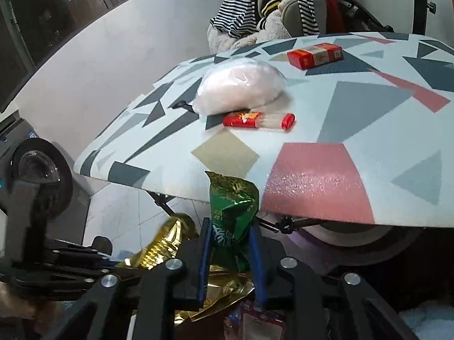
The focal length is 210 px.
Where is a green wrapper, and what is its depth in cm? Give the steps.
Position in the image: (233, 196)
Edge pixels: (211, 222), (252, 219)
Size in the image = sqrt((252 - 211)^2 + (222 - 219)^2) = 41 px
Physical size ≈ 2.2 cm
Distance from the camera = focal length * physical size / size in the image = 210 * 2.2 / 41 = 11.3 cm
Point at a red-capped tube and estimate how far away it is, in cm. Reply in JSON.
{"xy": [275, 120], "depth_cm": 21.1}
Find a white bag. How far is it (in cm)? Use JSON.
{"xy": [239, 83], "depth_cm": 21.4}
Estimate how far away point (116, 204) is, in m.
1.157
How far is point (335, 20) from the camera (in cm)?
69.1
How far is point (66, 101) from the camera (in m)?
0.967
